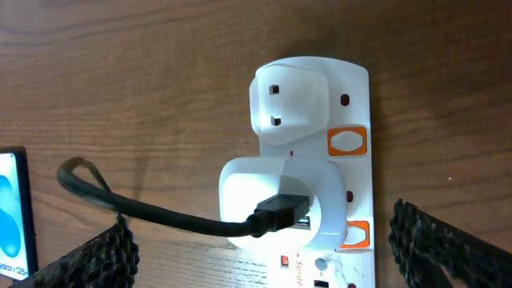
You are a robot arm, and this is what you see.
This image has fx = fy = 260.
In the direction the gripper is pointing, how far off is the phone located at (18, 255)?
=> 6.0 inches
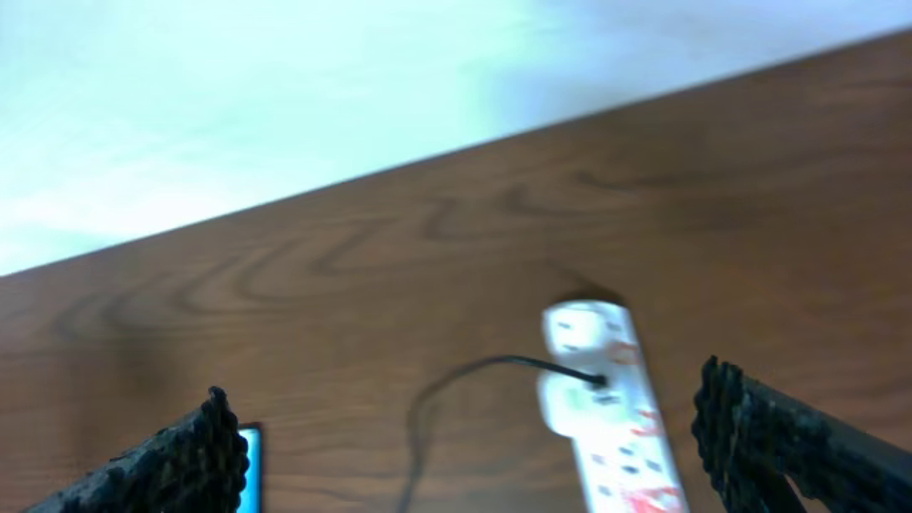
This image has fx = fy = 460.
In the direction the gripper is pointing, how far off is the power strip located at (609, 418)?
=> 7.5 inches
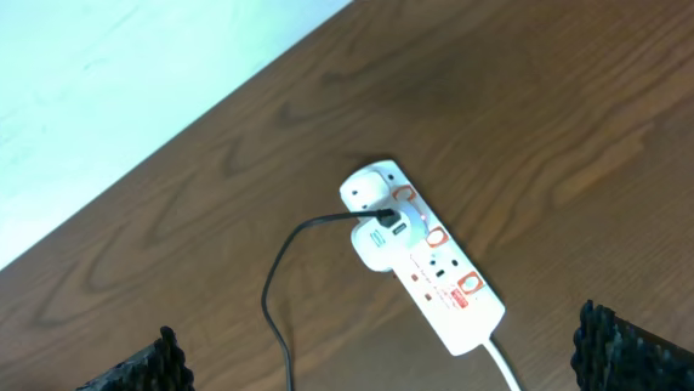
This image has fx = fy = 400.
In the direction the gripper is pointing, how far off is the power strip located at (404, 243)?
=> 9.8 inches
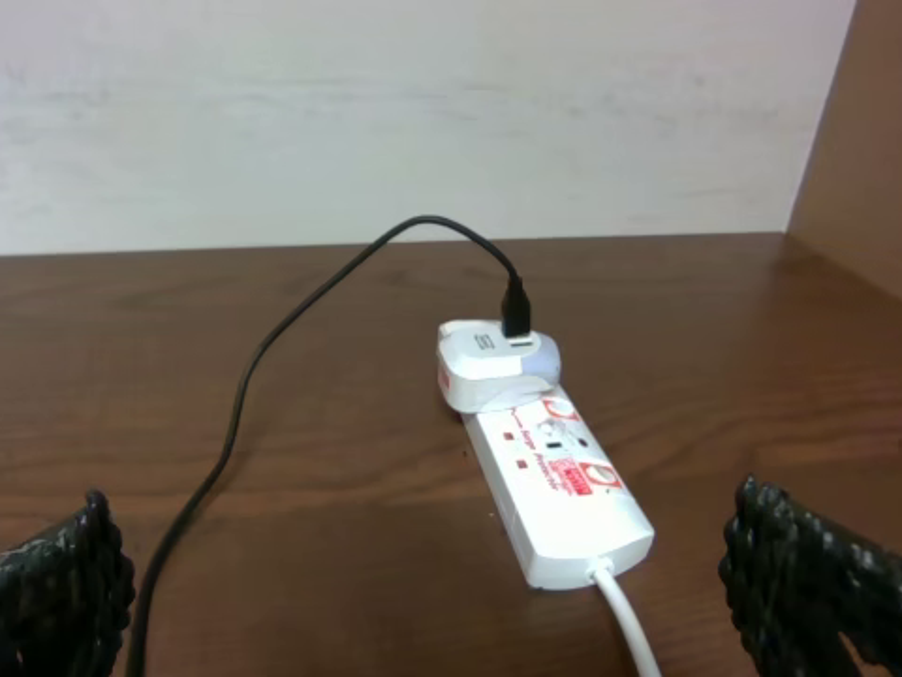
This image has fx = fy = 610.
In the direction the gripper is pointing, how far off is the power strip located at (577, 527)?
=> 6.0 inches
